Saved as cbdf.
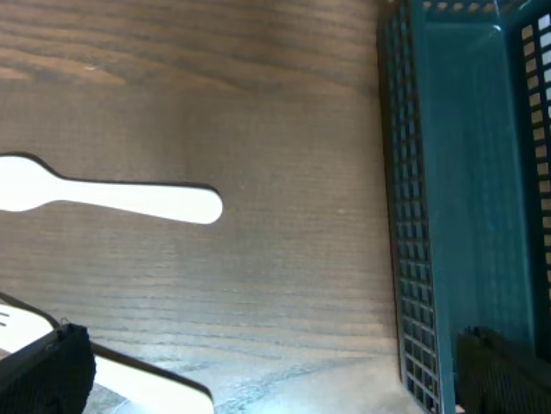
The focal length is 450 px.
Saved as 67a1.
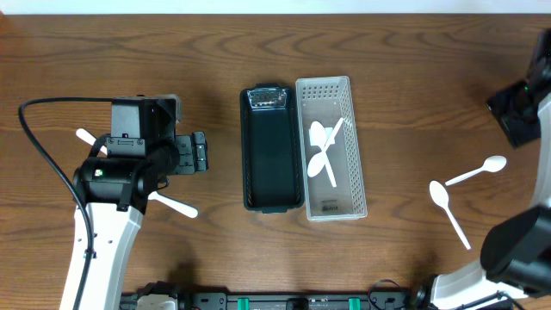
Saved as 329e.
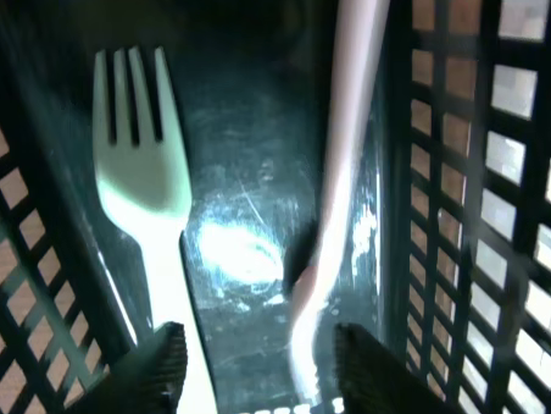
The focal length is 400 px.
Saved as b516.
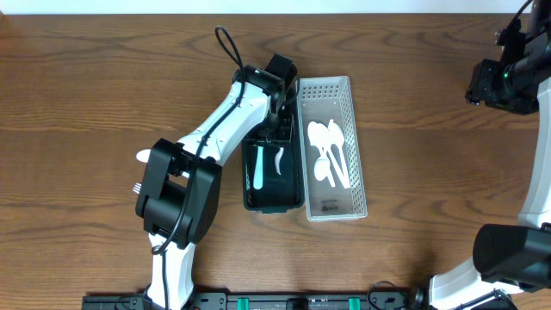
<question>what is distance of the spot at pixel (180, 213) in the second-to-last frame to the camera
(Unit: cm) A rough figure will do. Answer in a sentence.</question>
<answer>The camera is separated from the spot at pixel (180, 213) in the second-to-last frame by 12 cm.</answer>
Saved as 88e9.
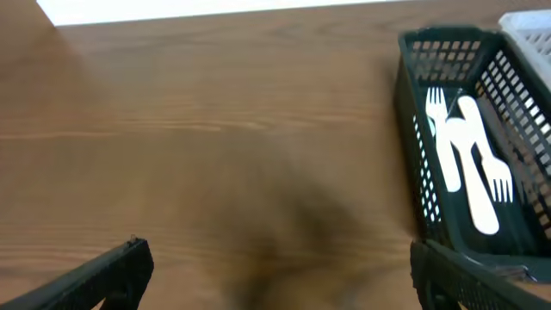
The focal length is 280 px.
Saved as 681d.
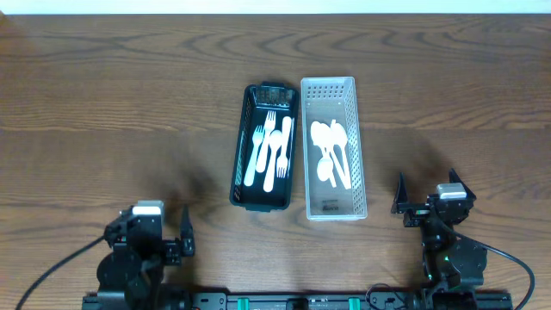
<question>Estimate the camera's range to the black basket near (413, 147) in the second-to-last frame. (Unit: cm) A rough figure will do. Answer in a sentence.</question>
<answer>The black basket near (413, 147) in the second-to-last frame sits 31 cm from the camera.</answer>
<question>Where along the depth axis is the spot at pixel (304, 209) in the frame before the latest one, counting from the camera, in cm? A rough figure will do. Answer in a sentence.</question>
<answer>The spot at pixel (304, 209) in the frame before the latest one has a depth from the camera of 31 cm.</answer>
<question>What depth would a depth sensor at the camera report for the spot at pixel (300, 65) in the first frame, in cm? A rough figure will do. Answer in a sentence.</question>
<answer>The distance between the lens and the spot at pixel (300, 65) in the first frame is 32 cm.</answer>
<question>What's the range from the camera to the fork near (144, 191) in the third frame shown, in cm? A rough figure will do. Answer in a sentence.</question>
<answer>The distance between the camera and the fork near (144, 191) in the third frame shown comes out to 11 cm.</answer>
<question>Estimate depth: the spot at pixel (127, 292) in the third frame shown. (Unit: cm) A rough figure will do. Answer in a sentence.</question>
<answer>The spot at pixel (127, 292) in the third frame shown is at a depth of 14 cm.</answer>
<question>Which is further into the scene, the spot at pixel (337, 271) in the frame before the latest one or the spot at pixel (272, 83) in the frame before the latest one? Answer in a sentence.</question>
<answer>Comparing the spot at pixel (337, 271) in the frame before the latest one with the spot at pixel (272, 83) in the frame before the latest one, the object at greater depth is the spot at pixel (272, 83) in the frame before the latest one.</answer>
